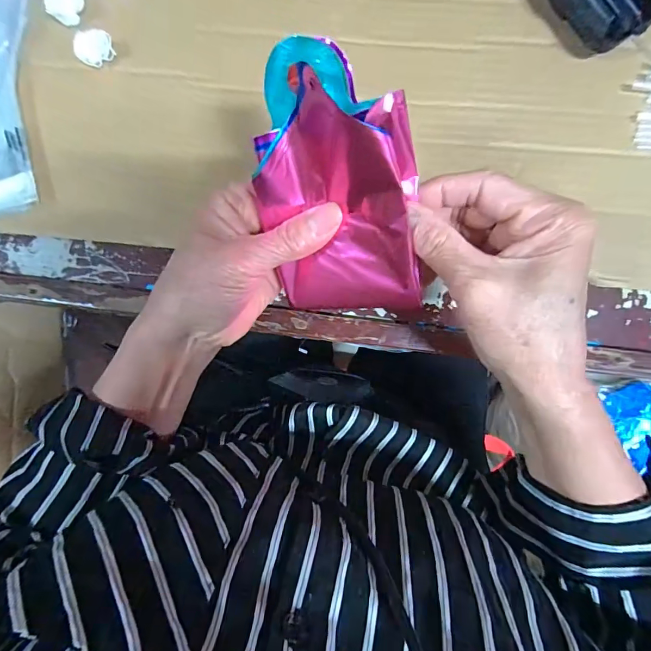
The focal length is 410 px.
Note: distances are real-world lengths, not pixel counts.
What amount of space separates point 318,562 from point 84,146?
363mm

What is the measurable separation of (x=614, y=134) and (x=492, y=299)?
9.22 inches

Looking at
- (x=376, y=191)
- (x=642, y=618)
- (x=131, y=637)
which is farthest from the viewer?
(x=642, y=618)

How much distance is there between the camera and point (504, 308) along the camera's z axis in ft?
0.67

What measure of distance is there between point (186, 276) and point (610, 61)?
0.37m

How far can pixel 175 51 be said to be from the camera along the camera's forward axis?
1.164 ft

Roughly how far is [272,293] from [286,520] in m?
0.14

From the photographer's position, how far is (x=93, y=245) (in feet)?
1.13

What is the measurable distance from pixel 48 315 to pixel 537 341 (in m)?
0.64

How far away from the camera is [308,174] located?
22.9cm

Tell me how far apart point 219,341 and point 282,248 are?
7.8cm

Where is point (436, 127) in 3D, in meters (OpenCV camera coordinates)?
(0.092, -0.164, 0.346)

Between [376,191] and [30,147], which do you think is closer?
[376,191]

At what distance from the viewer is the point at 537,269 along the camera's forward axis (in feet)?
0.67

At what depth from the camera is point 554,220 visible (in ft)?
0.65

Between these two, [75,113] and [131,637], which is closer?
[131,637]

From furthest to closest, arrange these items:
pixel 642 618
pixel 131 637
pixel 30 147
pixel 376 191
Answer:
pixel 30 147, pixel 642 618, pixel 376 191, pixel 131 637

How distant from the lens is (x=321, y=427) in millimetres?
340

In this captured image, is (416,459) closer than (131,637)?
No

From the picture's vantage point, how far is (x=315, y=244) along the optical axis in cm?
24.2

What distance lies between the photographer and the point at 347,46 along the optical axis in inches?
14.46

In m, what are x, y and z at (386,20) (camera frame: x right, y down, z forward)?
(0.052, -0.263, 0.360)

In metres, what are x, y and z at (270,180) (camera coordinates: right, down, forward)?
(-0.031, -0.081, 0.230)
